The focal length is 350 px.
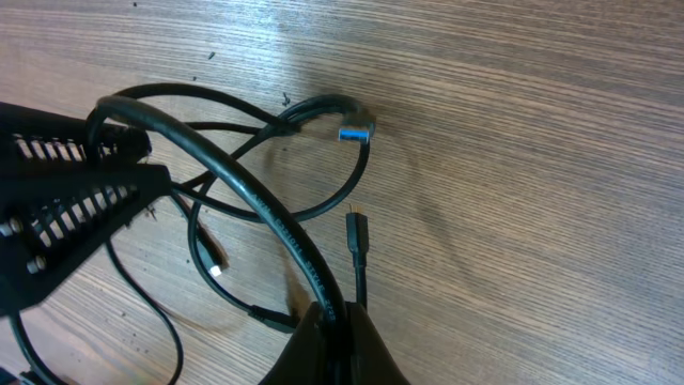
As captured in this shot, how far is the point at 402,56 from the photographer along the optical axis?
0.692ft

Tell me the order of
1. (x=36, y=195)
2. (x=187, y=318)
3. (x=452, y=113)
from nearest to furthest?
(x=36, y=195), (x=452, y=113), (x=187, y=318)

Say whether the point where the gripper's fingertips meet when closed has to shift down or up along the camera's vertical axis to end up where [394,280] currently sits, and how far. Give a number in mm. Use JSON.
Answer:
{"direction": "down", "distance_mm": 30}

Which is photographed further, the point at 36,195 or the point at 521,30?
the point at 521,30

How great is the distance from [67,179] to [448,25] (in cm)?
20.3

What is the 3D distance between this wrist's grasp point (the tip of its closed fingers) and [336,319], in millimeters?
16

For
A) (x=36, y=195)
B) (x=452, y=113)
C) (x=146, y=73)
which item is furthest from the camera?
(x=146, y=73)

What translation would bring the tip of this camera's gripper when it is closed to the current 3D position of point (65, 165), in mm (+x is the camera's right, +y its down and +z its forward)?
(-115, -46, 50)

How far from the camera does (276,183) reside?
0.881ft

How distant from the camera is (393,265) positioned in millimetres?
249

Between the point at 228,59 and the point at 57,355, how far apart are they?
0.50 metres

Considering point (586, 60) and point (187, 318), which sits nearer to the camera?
point (586, 60)

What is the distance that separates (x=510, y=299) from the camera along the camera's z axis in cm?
22.5

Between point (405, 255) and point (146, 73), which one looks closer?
point (405, 255)

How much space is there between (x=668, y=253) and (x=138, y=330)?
1.539 ft

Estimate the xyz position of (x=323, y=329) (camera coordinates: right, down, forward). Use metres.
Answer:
(-0.003, 0.031, 0.077)

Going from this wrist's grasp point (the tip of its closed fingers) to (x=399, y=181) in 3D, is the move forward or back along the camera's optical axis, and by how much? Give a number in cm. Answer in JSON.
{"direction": "forward", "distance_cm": 13.7}

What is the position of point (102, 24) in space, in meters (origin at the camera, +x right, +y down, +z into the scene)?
(-0.201, -0.143, 0.292)

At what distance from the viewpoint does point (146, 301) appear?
36.4 cm

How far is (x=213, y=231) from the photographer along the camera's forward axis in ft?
1.00

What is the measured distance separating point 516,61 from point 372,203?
122 millimetres

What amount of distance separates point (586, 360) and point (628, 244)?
0.268 ft

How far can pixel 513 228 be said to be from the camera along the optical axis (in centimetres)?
21.3

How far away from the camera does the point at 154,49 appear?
0.28m

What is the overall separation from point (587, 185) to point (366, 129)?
0.13 metres

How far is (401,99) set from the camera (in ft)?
0.71

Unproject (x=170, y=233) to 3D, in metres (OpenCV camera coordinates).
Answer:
(-0.159, 0.040, 0.327)
